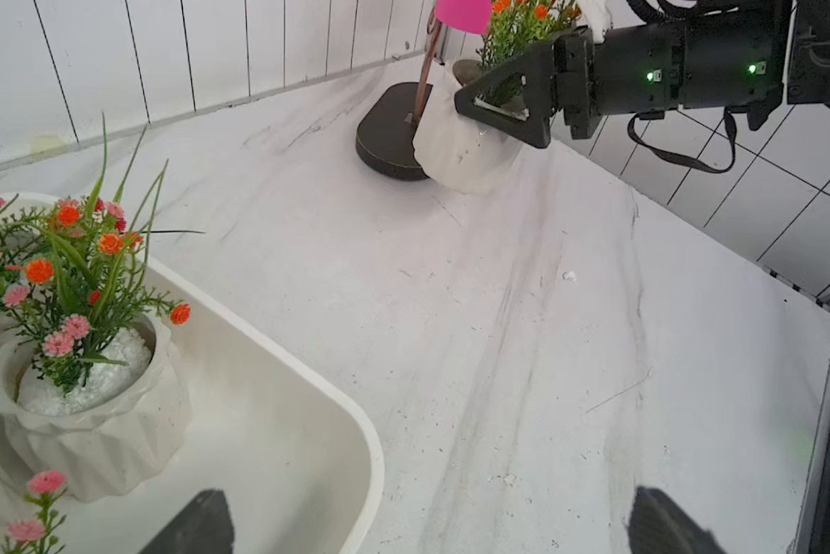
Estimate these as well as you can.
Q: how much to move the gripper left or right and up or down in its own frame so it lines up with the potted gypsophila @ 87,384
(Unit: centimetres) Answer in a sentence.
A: It's 18.1 centimeters to the left and 9.4 centimeters down in the gripper's frame.
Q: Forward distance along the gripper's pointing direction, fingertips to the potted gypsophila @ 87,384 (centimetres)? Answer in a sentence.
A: The forward offset of the potted gypsophila @ 87,384 from the gripper's fingertips along the gripper's axis is 13.5 centimeters.
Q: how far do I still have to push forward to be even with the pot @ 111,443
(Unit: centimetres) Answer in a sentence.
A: In the gripper's forward direction, the gap from the tips to the pot @ 111,443 measures 12.3 centimeters.
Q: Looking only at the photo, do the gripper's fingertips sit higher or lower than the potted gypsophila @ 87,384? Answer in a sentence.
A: The gripper's fingertips are lower in the photo.
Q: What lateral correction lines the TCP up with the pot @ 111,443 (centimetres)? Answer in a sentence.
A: Taken left-right from the claw, the pot @ 111,443 is located 16.9 centimeters to the left.
